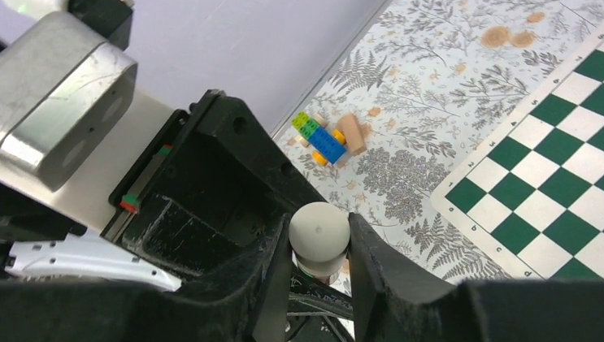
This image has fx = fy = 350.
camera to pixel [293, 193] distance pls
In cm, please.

Approximately 16.8 centimeters

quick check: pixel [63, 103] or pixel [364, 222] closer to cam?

Pixel [63, 103]

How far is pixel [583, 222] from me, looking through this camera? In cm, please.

Approximately 34.7 centimeters

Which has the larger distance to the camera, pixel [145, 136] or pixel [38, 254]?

Pixel [38, 254]

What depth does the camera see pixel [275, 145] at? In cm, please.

Approximately 16.6 centimeters

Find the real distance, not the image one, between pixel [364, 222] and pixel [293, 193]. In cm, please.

Approximately 4.8 centimeters

